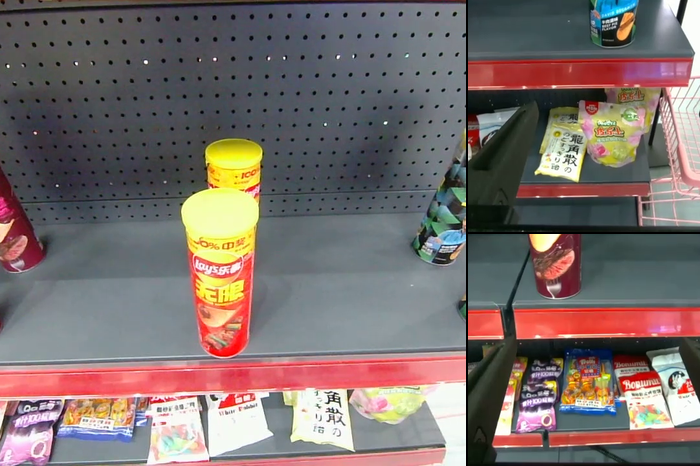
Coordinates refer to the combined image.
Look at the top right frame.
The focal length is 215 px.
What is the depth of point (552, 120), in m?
0.742
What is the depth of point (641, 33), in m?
0.331
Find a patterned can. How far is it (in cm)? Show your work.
Pixel: (614, 22)
Opposite edges: (590, 23), (634, 23)
Apparent size = 634 - 590 = 44 px
Physical size ≈ 6.0 cm
Distance = focal length × physical size / apparent size = 215 × 6.0 / 44 = 29.3 cm
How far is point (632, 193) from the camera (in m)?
0.623
